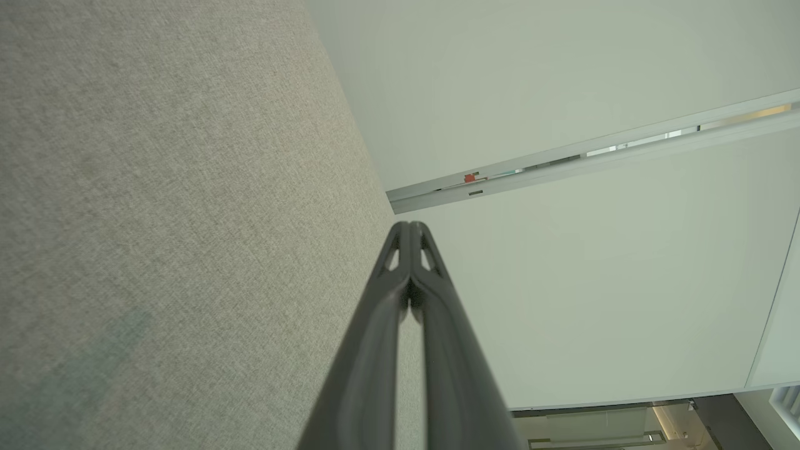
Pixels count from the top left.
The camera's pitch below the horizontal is 21°.
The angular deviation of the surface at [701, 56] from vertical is 3°.
